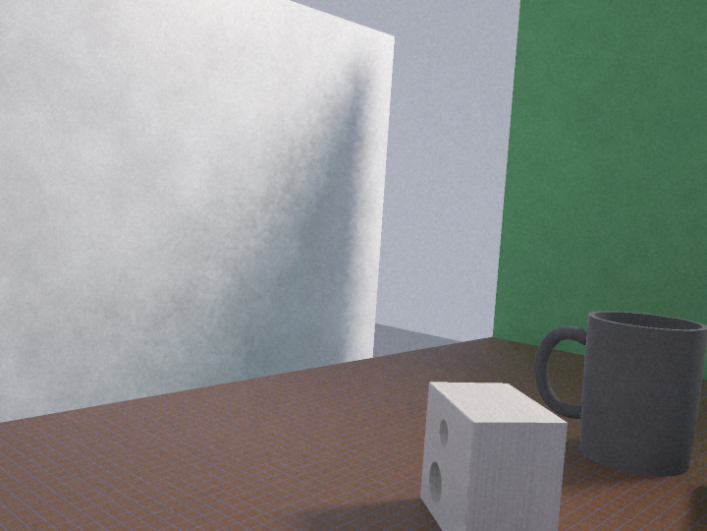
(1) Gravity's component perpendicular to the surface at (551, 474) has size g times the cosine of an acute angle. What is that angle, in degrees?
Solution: about 90 degrees
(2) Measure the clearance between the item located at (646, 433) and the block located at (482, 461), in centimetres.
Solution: about 10.1 centimetres
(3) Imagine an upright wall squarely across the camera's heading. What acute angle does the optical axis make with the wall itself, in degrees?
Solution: about 85 degrees
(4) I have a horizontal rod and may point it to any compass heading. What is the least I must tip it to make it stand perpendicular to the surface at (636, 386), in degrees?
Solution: about 1 degree
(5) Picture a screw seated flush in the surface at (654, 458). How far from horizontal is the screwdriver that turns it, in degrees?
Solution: about 3 degrees
